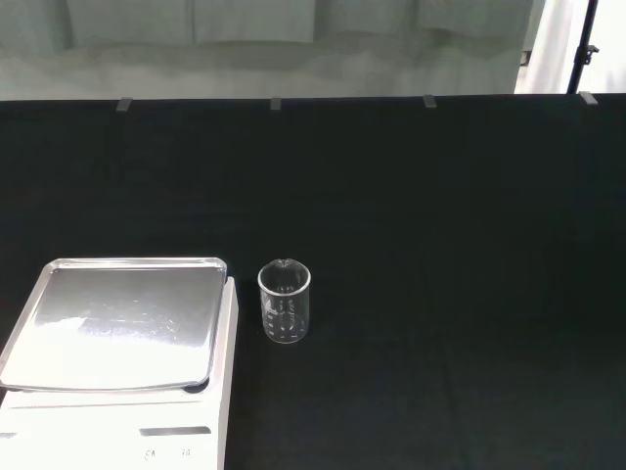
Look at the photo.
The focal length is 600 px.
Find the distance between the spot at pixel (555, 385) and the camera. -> Around 0.60 m
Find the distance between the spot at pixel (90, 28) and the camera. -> Around 1.25 m
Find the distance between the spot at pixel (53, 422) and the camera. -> Around 0.50 m
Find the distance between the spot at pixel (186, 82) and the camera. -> Around 1.35 m
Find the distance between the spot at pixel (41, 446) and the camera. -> Around 0.49 m
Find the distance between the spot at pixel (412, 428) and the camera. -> Around 0.56 m
